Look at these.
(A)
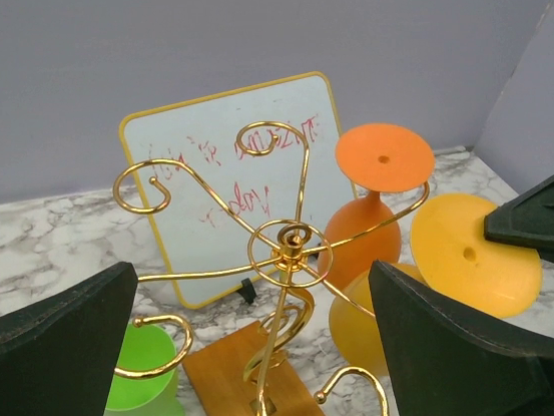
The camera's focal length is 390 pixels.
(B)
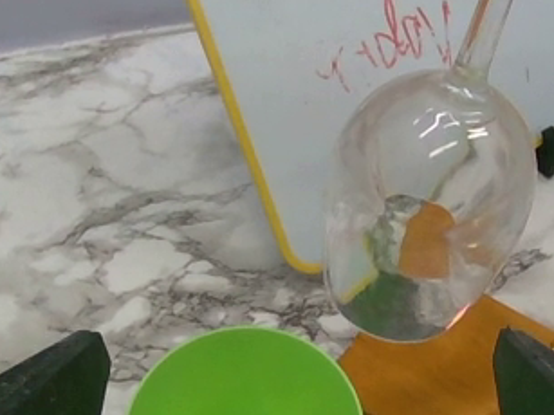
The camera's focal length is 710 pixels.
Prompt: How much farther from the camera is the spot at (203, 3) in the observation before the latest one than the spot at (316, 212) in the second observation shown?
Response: 129 mm

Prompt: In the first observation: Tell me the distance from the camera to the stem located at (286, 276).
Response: roughly 270 mm

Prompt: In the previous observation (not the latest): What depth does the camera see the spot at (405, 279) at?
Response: roughly 120 mm

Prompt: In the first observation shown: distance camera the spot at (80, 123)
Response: roughly 652 mm

